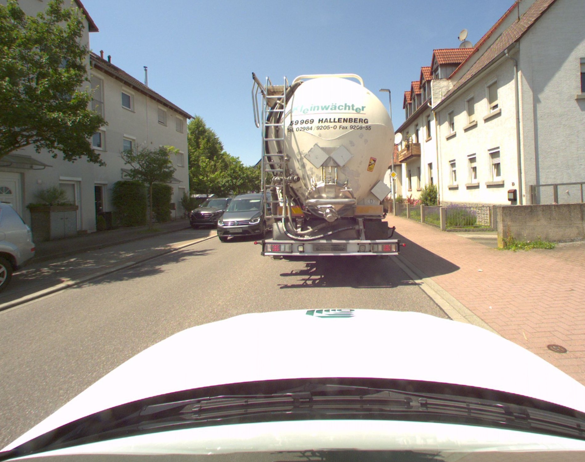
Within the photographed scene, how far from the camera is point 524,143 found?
9749 millimetres

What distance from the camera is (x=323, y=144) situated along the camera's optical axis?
4.96 m

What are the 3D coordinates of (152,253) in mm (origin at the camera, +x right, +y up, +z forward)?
(-4163, -606, 9812)

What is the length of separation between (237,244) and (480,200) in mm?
11370

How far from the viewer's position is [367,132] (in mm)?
5016

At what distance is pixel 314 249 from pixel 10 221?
5729 millimetres

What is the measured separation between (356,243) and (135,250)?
7.91 metres

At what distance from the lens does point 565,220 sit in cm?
662

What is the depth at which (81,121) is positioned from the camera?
7675 mm

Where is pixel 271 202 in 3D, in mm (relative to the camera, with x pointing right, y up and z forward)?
(-324, 496, 5196)

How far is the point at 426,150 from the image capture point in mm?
20259

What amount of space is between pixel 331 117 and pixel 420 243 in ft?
17.9

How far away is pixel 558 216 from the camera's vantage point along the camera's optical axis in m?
6.65

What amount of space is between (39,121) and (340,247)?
727 centimetres

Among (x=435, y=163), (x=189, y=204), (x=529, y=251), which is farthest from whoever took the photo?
(x=189, y=204)

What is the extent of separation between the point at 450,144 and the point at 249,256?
14213mm

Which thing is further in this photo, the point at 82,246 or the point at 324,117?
the point at 82,246

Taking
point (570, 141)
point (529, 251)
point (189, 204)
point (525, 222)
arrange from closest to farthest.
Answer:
point (529, 251), point (525, 222), point (570, 141), point (189, 204)

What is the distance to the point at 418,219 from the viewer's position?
14.3 m

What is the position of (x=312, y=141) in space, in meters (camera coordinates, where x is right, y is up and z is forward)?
(0.37, 1.55, 5.07)

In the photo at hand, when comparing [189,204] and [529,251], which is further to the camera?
[189,204]

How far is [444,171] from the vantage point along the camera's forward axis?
57.5 ft

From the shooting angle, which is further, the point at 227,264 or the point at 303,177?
the point at 227,264
